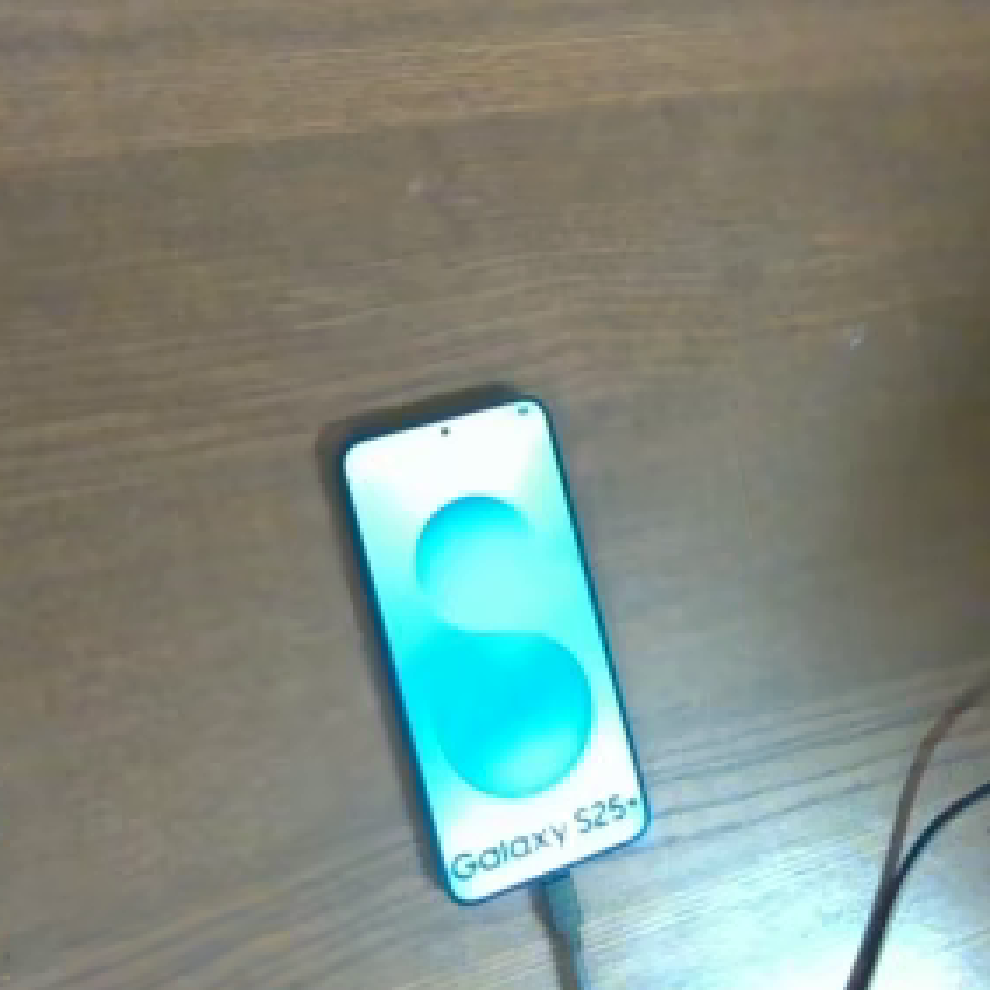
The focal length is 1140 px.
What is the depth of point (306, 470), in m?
0.379
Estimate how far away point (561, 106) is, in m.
0.423
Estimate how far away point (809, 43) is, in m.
0.462
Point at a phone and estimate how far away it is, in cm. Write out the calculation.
Pixel: (463, 519)
Edges: (436, 420), (554, 870)
Size in the image = sqrt((554 - 436)^2 + (870 - 420)^2) = 465 px
Real size: about 15.8 cm
Depth = focal length * real size / size in the image = 1140 * 15.8 / 465 = 38.7 cm
